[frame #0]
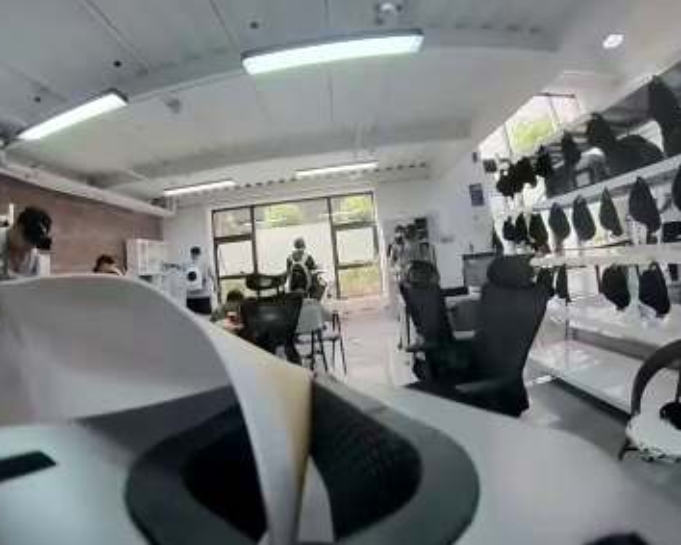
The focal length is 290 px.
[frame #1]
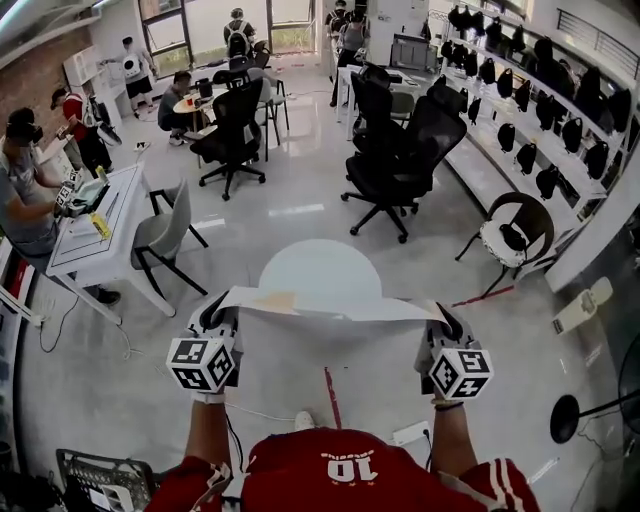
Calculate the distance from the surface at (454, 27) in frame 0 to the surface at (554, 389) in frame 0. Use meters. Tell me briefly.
That's roughly 2.93 metres.

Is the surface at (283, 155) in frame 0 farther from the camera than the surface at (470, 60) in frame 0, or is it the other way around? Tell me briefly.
The surface at (283, 155) in frame 0 is more distant.

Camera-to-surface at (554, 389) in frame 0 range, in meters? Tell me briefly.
2.01 metres from the camera.

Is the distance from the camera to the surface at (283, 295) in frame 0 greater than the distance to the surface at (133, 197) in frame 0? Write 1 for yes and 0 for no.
0

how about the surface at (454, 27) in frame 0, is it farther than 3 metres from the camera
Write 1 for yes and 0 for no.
0

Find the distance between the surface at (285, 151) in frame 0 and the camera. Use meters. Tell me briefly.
3.64 metres from the camera.

